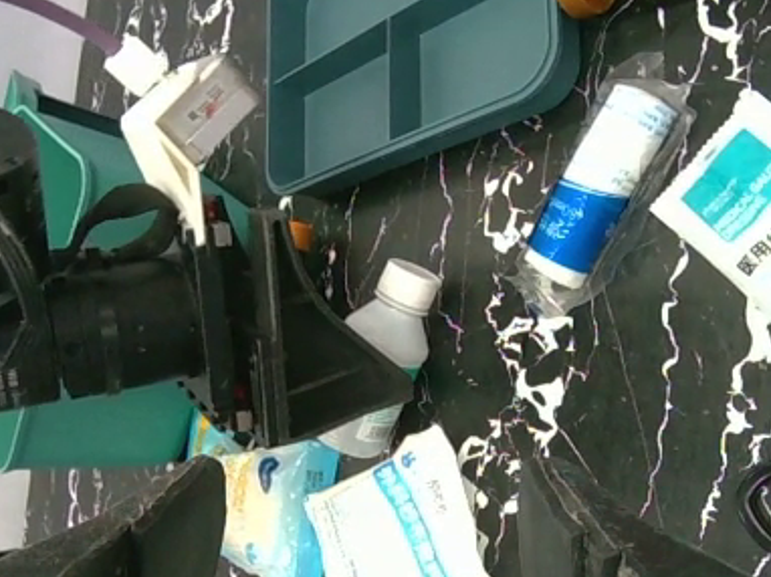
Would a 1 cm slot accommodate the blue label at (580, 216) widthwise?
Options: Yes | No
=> No
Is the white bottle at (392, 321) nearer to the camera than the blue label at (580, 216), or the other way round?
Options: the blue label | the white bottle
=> the blue label
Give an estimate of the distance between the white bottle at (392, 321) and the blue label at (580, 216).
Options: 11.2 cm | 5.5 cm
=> 11.2 cm
